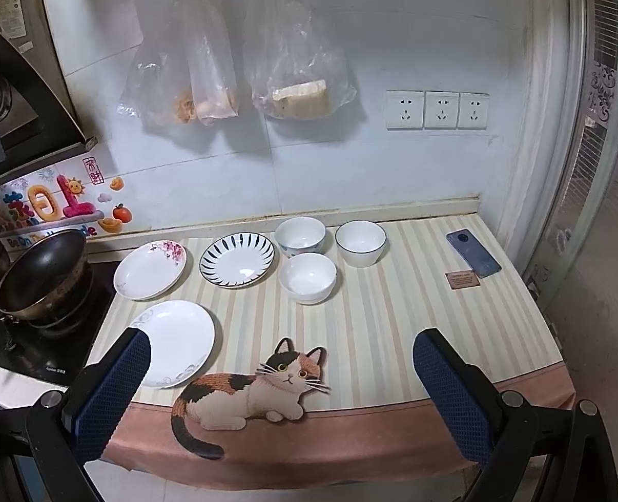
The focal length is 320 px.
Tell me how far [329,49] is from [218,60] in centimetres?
19.4

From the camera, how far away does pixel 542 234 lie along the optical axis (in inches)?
25.55

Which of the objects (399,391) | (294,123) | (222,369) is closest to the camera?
(399,391)

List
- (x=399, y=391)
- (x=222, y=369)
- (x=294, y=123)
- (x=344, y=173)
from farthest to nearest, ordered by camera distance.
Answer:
(x=344, y=173)
(x=294, y=123)
(x=222, y=369)
(x=399, y=391)

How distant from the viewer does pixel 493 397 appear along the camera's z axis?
0.247 ft

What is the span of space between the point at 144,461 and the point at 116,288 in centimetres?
42.0

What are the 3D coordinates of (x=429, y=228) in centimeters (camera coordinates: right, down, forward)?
(31.6, -5.8, 78.9)

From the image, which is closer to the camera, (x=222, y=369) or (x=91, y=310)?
(x=222, y=369)

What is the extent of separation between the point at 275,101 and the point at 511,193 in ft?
2.00

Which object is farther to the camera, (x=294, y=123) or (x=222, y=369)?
(x=294, y=123)

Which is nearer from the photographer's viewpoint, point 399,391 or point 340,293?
point 399,391

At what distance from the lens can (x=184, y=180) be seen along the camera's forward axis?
28.28 inches

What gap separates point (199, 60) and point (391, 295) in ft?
1.93

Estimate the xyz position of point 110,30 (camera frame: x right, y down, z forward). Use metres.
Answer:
(-0.403, -0.461, 0.443)

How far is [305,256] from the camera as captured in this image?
68.1cm

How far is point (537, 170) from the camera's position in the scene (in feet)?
1.92

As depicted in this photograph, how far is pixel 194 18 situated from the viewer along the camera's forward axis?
16.47 inches

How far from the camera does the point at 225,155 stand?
27.00 inches

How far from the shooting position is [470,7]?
458mm

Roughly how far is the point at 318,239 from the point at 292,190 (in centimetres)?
13.9

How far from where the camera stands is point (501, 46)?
20.22 inches

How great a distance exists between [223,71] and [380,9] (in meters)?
0.34

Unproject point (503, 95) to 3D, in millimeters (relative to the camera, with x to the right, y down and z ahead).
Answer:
(483, -369, 595)
